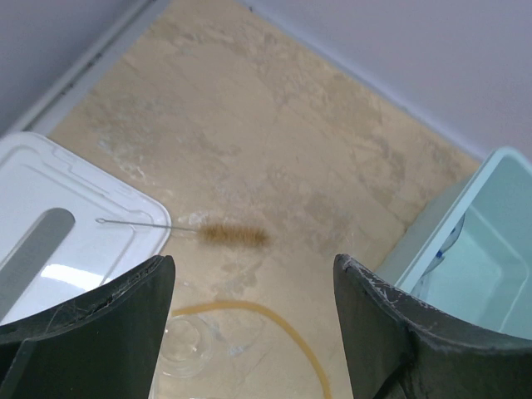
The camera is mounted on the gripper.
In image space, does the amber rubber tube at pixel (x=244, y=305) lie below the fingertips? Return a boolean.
True.

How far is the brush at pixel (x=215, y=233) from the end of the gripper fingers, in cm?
It's 30.9 centimetres.

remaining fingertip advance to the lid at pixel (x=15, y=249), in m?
0.132 metres more.

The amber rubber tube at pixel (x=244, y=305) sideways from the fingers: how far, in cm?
For the amber rubber tube at pixel (x=244, y=305): 2.5 centimetres left.

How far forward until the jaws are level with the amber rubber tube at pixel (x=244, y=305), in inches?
Roughly 4.7 inches ahead of the tips.

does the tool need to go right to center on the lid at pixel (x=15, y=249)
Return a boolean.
false

